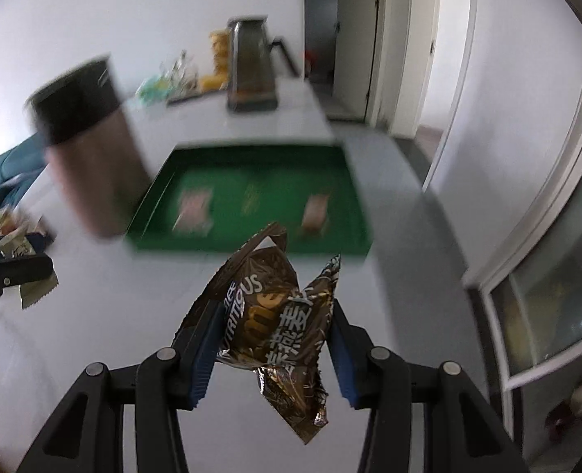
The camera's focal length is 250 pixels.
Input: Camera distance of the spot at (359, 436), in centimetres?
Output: 17
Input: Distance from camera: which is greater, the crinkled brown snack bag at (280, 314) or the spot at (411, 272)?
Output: spot at (411, 272)
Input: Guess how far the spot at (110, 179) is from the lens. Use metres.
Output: 0.25
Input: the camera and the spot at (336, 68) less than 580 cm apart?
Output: Yes
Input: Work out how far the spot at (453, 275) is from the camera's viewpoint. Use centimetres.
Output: 116
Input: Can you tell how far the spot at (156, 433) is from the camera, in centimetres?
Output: 4
